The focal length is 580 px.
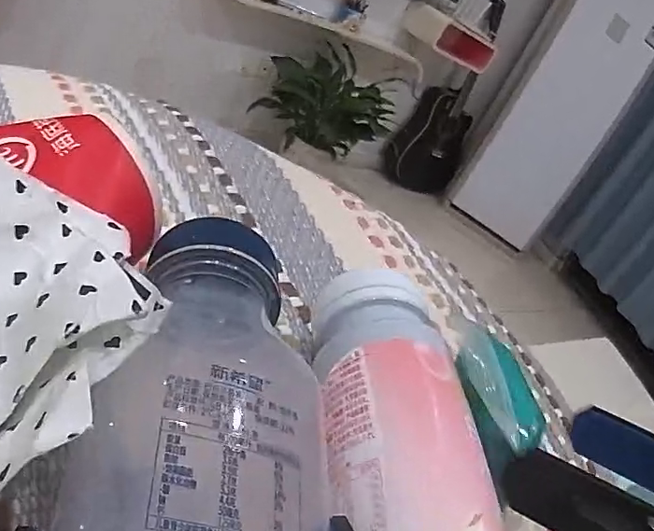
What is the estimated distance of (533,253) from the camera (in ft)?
9.766

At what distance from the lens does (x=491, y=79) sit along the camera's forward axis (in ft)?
8.714

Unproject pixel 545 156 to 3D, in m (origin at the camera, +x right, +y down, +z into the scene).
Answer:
(1.031, -0.541, 2.540)

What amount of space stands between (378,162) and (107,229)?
2591 mm

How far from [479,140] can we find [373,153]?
1.810 feet

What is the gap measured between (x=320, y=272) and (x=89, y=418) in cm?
16.0

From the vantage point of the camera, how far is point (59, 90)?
253 mm

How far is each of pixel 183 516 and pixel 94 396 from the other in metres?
0.034

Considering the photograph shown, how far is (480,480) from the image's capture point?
127mm

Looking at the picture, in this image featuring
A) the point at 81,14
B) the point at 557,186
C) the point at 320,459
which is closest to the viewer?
the point at 320,459

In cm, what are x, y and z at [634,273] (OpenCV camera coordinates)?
(155.6, -4.4, 260.5)

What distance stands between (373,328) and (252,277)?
0.122 ft

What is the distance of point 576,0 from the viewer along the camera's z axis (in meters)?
2.197

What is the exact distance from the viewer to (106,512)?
0.280 feet

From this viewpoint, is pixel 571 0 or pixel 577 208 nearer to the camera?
pixel 571 0

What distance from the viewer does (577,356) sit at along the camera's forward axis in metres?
1.272

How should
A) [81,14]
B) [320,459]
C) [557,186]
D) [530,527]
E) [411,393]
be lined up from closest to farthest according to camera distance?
[320,459], [411,393], [530,527], [81,14], [557,186]

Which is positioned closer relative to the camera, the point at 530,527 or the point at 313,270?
the point at 530,527

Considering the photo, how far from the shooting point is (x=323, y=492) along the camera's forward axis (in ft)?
0.366

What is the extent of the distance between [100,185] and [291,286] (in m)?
0.100

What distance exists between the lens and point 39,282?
0.343ft

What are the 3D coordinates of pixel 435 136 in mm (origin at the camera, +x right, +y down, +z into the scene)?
(518, -604, 2607)

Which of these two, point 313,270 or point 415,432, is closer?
point 415,432
